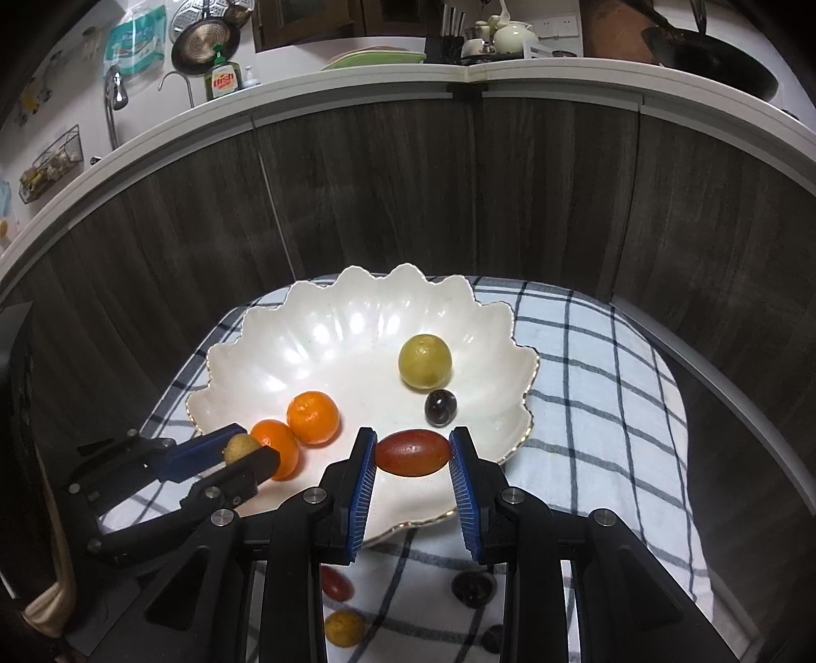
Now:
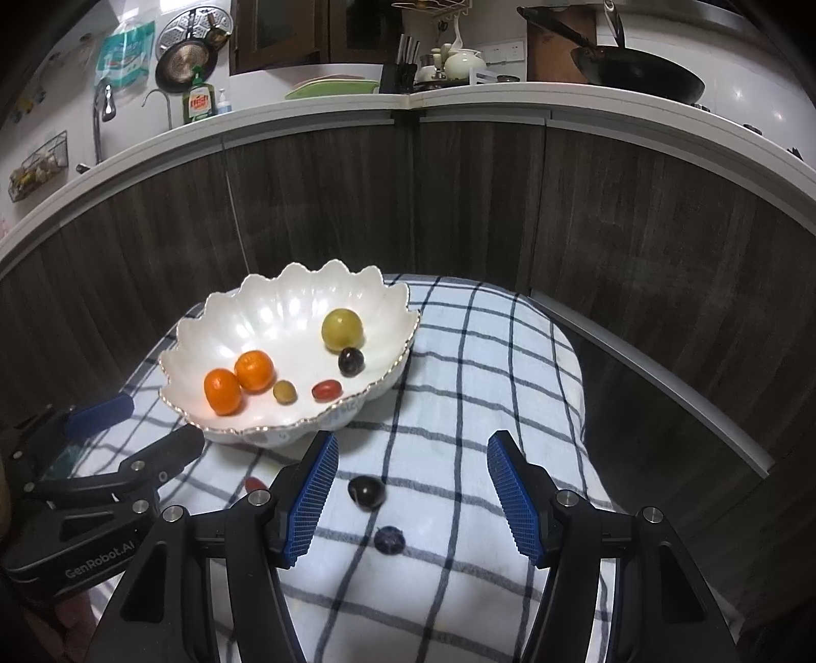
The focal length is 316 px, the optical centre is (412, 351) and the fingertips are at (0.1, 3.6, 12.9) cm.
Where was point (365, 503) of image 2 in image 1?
[471, 599]
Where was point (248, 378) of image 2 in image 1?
[306, 432]
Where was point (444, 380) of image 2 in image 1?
[552, 430]
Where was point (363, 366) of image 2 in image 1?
[456, 413]
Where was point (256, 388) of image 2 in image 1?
[317, 441]
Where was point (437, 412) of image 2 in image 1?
[548, 476]
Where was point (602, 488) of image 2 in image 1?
[702, 554]
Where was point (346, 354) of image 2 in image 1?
[436, 399]
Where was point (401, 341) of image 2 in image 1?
[512, 386]
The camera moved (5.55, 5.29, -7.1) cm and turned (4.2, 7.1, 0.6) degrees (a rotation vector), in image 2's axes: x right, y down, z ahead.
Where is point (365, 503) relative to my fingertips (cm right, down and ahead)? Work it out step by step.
Match in image 1: (471, 599)
Lens distortion: too large to triangulate
Estimated depth ~ 20.3 cm
Right of the camera ~ -3.3 cm
Down from the camera ~ 10.8 cm
From the fingertips = (right, down, depth) - fingertips = (-3.3, 10.8, 20.3) - (0.1, 3.6, 12.9) = (-3.4, 7.2, 7.4) cm
Between the fingers? no
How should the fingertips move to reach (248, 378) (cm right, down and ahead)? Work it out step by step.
Match in image 1: (306, 432)
Lens distortion: significant, but it mostly cancels in the depth
Corrected for the turn = (306, 432) rotated by (-4.2, -7.1, -0.6) degrees = (258, 464)
Parallax in y = 464 - 378 = 86 px
Pixels from centre = 464 - 351 = 113 px
Depth = (focal length * move down - pixels from centre * move ahead) / parallax = (316 * 5.29 - 113 * (-7.1)) / 86 = (1671.64 - (-802.3)) / 86 = 2473.94 / 86 = 28.8 cm
Right of the camera ~ -16.8 cm
Down from the camera ~ 2.7 cm
From the fingertips = (right, down, depth) - fingertips = (-16.8, 2.7, 28.8) - (0.1, 3.6, 12.9) = (-16.9, -0.9, 15.9) cm
Between the fingers? no
